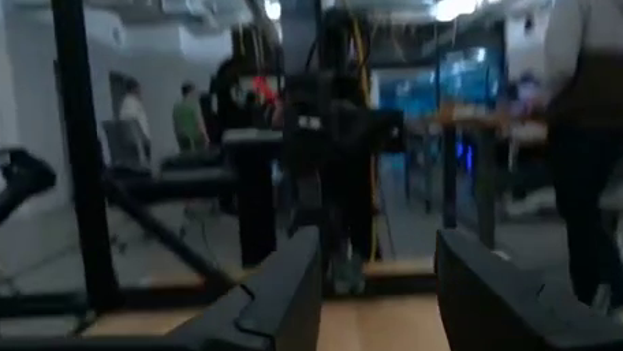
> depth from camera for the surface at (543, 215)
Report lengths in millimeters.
2615mm.
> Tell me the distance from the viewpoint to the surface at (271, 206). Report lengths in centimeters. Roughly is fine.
107cm.
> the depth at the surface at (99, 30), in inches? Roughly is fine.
173in.
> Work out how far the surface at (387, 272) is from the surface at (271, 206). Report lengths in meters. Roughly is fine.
0.36m.
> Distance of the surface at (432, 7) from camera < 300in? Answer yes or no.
Yes.
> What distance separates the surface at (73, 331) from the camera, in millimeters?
693mm.
